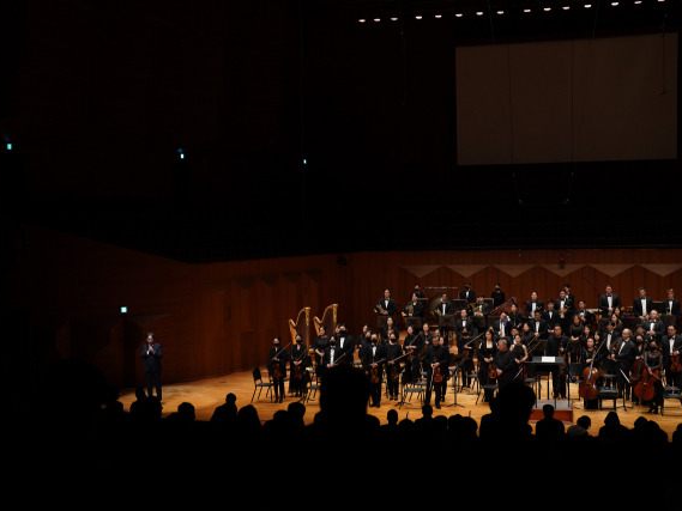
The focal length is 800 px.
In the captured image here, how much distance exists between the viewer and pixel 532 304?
712 inches

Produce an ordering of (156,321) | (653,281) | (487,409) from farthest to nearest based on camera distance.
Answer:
(653,281) > (156,321) > (487,409)

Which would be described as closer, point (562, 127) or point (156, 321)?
point (156, 321)

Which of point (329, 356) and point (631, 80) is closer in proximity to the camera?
point (329, 356)

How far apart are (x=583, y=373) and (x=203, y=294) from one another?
8159 millimetres

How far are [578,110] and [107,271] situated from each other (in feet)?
41.8

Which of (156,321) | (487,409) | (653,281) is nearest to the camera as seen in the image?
(487,409)

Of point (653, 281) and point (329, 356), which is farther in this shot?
point (653, 281)

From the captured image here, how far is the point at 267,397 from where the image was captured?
1529 centimetres

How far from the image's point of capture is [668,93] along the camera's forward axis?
20586 mm

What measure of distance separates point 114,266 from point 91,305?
2.99ft

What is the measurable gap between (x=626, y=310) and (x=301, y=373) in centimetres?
817

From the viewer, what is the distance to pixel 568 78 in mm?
21013

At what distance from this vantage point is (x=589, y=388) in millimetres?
13323

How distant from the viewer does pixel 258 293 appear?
1877cm

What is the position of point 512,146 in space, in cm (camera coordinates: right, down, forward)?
(466, -297, 2182)

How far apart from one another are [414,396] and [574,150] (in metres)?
9.51

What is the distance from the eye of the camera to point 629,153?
69.0 feet

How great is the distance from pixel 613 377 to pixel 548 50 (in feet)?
33.7

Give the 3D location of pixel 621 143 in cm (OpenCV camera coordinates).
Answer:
(734, -295, 2102)

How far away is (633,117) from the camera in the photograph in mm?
20791

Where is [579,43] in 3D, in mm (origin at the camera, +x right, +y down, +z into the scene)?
(6168, -5488, 20767)

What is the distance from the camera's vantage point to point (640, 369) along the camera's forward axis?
13354 mm
